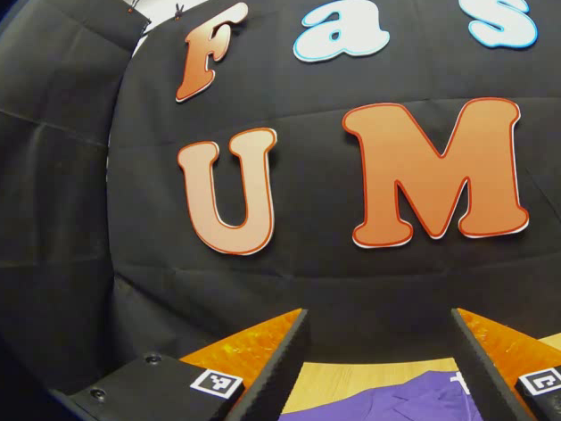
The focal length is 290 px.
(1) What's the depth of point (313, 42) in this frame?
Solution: Around 614mm.
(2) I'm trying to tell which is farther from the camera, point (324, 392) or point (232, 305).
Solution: Point (232, 305), by depth.
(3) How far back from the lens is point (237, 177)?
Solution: Its depth is about 730mm.
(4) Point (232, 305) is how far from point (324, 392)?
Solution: They're about 375mm apart.
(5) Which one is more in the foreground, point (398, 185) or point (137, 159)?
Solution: Closer: point (398, 185)
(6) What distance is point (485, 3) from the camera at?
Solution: I'd say 405mm.
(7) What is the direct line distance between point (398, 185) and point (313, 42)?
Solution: Roughly 470mm in a straight line.
